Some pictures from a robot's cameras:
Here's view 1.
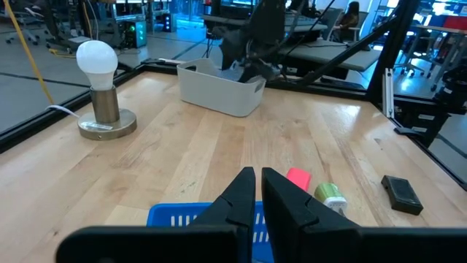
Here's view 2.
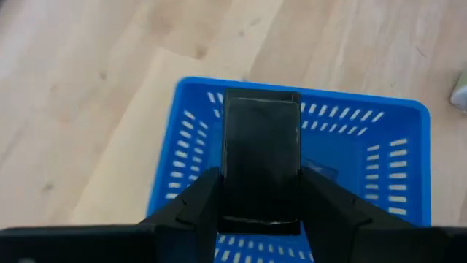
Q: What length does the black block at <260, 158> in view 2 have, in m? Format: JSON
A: {"estimate_m": 0.059}
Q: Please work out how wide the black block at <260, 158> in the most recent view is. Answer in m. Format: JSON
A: {"estimate_m": 0.031}
